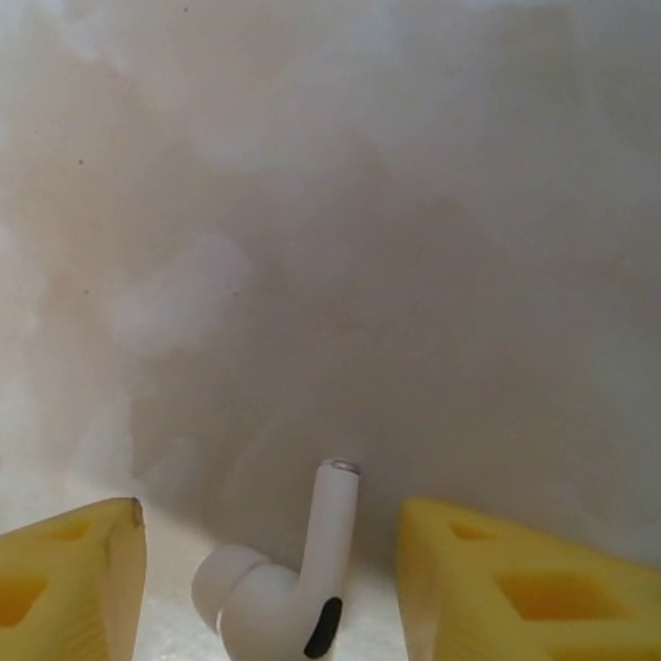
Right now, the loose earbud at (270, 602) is 1.0 cm from the gripper tips.
